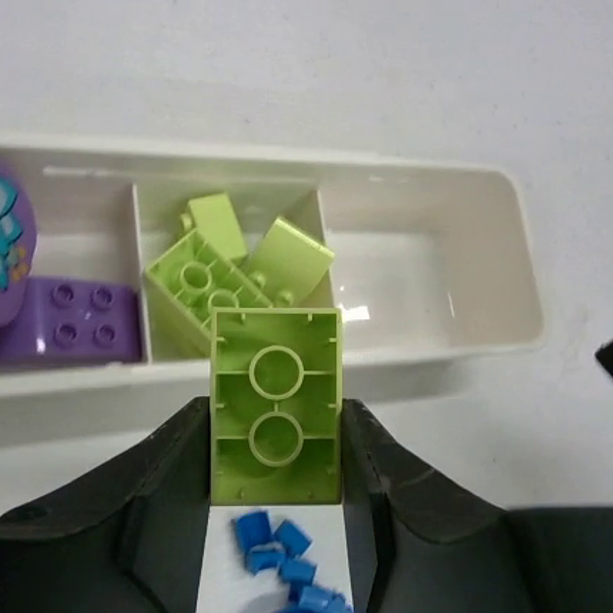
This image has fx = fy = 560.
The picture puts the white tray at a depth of 329 millimetres.
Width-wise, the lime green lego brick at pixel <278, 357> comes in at 31 millimetres.
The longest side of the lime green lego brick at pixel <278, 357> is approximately 46 millimetres.
